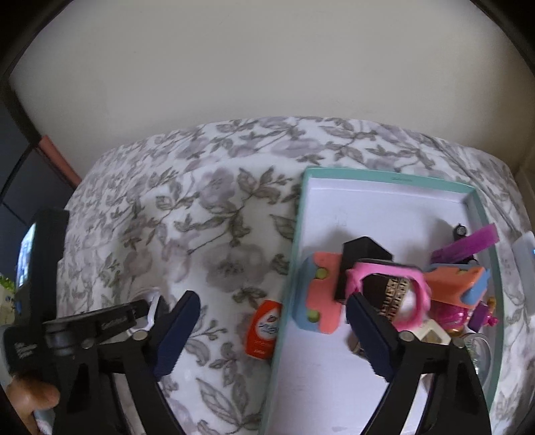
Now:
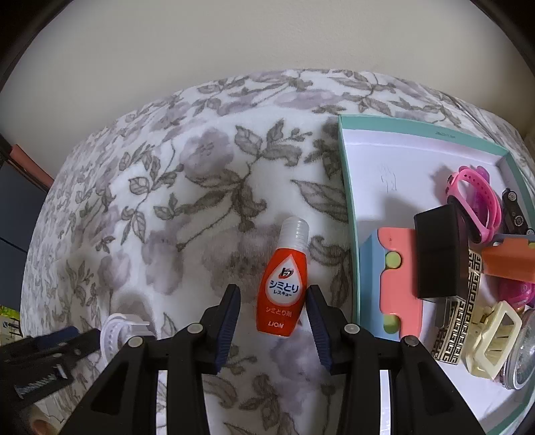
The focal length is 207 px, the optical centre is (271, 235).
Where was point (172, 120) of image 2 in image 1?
[194, 152]
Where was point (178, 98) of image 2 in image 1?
[200, 131]
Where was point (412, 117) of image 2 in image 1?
[381, 163]
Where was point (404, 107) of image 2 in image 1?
[378, 153]
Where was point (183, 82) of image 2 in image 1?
[206, 116]
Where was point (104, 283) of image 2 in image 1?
[128, 271]
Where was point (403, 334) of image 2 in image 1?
[321, 324]
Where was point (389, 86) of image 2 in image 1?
[371, 133]
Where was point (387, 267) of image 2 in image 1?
[316, 277]
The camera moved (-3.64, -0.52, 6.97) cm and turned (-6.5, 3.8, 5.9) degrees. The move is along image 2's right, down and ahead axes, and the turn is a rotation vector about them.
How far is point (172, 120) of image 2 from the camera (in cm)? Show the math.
In image 1: (194, 152)
Lens distortion: too large to triangulate
Depth ≈ 24.2 cm
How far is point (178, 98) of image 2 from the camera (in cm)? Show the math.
In image 1: (200, 131)
Lens distortion: too large to triangulate
Depth ≈ 27.0 cm
